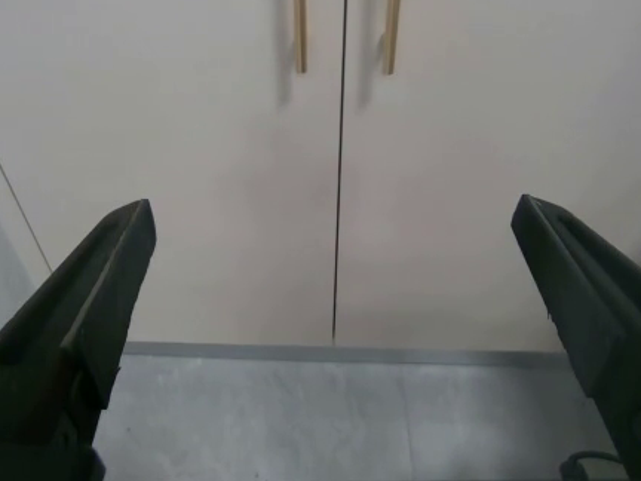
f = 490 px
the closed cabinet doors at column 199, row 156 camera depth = 55 cm
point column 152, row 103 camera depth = 50 cm
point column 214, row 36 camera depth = 46 cm
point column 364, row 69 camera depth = 48 cm
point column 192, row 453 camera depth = 75 cm
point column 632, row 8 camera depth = 44 cm
